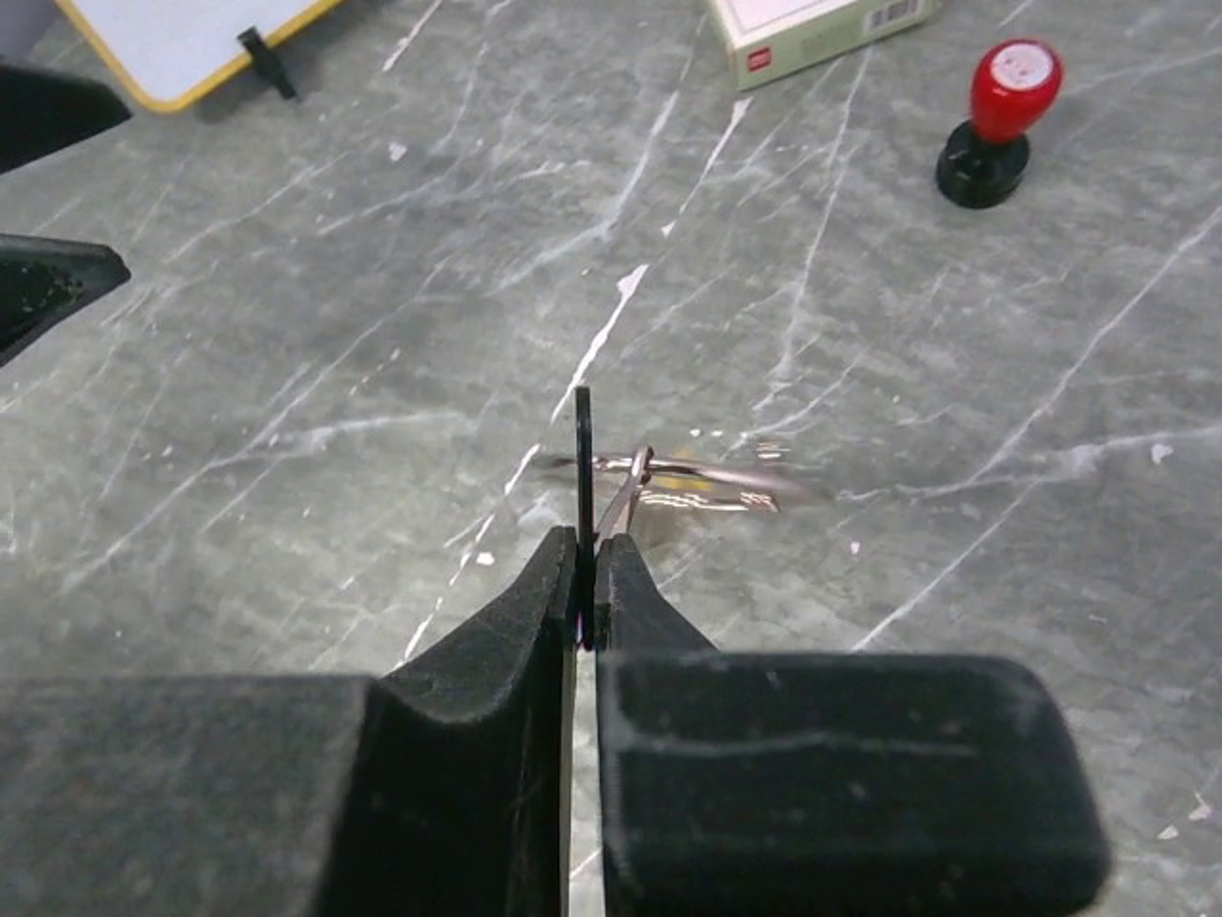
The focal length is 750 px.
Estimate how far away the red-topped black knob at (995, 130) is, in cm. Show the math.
Actual size ≈ 7.8 cm
Endpoints: (964, 204), (1034, 41)
Size in pixels = √((1034 − 964)² + (204 − 41)²) = 177 px
Distance = focal length × actual size ÷ size in pixels = 750 × 7.8 ÷ 177 = 33.1 cm
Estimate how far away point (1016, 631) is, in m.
0.322
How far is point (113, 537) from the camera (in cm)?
41.5
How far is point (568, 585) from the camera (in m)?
0.113
